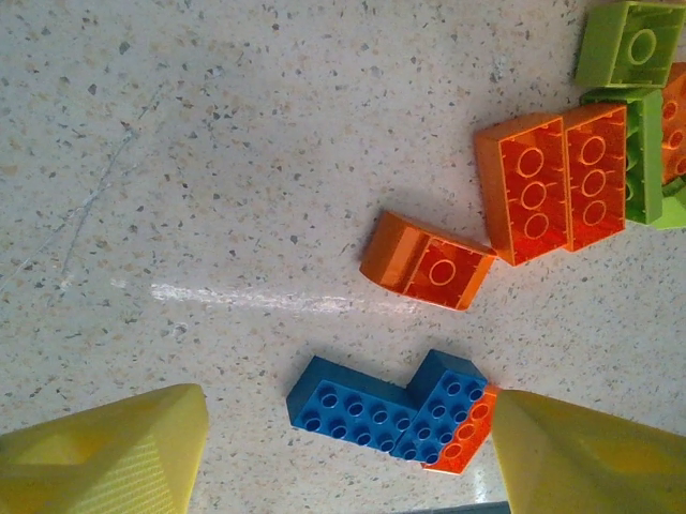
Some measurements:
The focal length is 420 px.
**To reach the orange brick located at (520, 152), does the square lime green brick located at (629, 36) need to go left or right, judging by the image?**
left

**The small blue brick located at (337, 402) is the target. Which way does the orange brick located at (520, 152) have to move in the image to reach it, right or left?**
left

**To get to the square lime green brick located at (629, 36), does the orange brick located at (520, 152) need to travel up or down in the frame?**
up

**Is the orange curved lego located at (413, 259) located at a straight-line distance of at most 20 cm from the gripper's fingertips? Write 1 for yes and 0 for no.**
1

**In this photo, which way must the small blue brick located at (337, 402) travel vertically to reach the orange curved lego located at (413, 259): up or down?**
up

